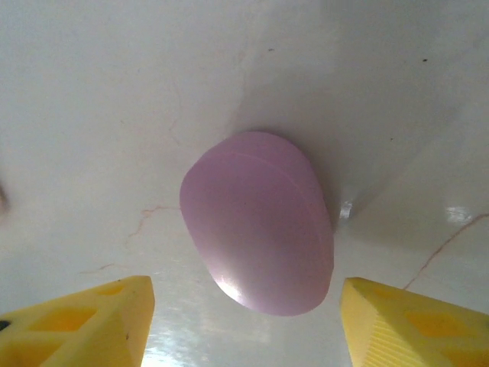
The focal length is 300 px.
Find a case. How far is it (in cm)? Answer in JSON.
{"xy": [259, 222], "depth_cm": 8.5}
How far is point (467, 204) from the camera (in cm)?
8.6
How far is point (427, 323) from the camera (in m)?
0.07
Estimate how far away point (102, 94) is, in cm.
11.0
